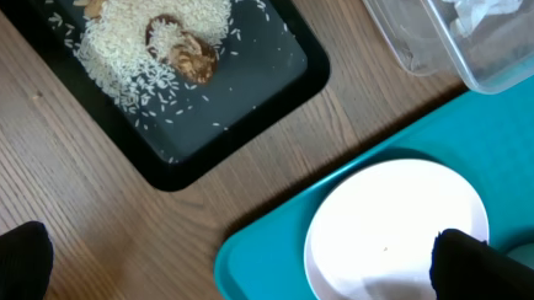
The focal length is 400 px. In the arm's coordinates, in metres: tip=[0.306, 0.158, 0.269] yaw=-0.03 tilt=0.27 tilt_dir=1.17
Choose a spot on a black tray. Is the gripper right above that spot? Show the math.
Black tray: at (268, 78)
Spot straight below the gripper: (213, 79)
Error right in the picture ≈ 0.050 m
Error up in the picture ≈ 0.001 m
Picture right, in the arm's axes = (cos(yaw), sin(yaw)) = (cos(-0.03), sin(-0.03)) = (1.000, -0.030)
Picture up, in the arm's axes = (-sin(yaw), cos(yaw)) = (0.030, 1.000)
Move = error right × picture right + error up × picture up = 0.050 × (1.000, -0.030) + 0.001 × (0.030, 1.000) = (0.050, -0.001) m
New position = tip + move = (0.306, 0.158) + (0.050, -0.001) = (0.356, 0.157) m
Distance to move = √(0.050² + (-0.001)²) = 0.050 m
Lined up (within 0.02 m)? 0.050 ≥ 0.02, so no
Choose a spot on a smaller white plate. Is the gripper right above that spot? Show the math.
Smaller white plate: at (407, 199)
Spot straight below the gripper: (213, 79)
Error right in the picture ≈ 0.195 m
Error up in the picture ≈ -0.121 m
Picture right, in the arm's axes = (cos(yaw), sin(yaw)) = (cos(-0.03), sin(-0.03)) = (1.000, -0.030)
Picture up, in the arm's axes = (-sin(yaw), cos(yaw)) = (0.030, 1.000)
Move = error right × picture right + error up × picture up = 0.195 × (1.000, -0.030) + (-0.121) × (0.030, 1.000) = (0.191, -0.127) m
New position = tip + move = (0.306, 0.158) + (0.191, -0.127) = (0.497, 0.031) m
Distance to move = √(0.191² + (-0.127)²) = 0.229 m
Lined up (within 0.02 m)? 0.229 ≥ 0.02, so no
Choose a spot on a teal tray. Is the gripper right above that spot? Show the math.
Teal tray: at (528, 140)
Spot straight below the gripper: (213, 79)
Error right in the picture ≈ 0.317 m
Error up in the picture ≈ -0.062 m
Picture right, in the arm's axes = (cos(yaw), sin(yaw)) = (cos(-0.03), sin(-0.03)) = (1.000, -0.030)
Picture up, in the arm's axes = (-sin(yaw), cos(yaw)) = (0.030, 1.000)
Move = error right × picture right + error up × picture up = 0.317 × (1.000, -0.030) + (-0.062) × (0.030, 1.000) = (0.315, -0.072) m
New position = tip + move = (0.306, 0.158) + (0.315, -0.072) = (0.621, 0.086) m
Distance to move = √(0.315² + (-0.072)²) = 0.323 m
Lined up (within 0.02 m)? 0.323 ≥ 0.02, so no
